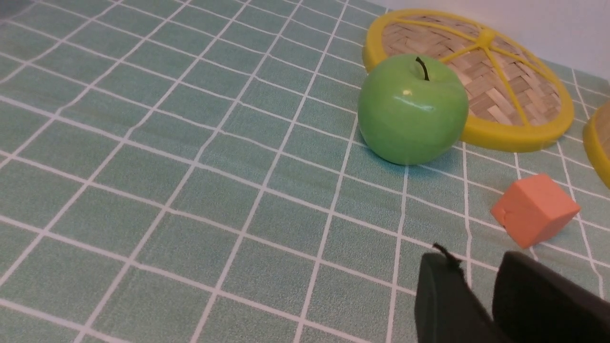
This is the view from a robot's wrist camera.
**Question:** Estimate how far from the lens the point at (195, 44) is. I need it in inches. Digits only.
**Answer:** 15.0

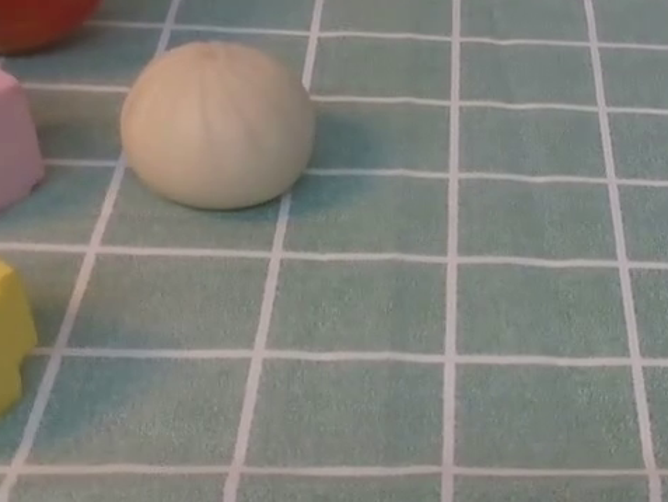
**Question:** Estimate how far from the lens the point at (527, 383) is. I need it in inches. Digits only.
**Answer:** 12.5

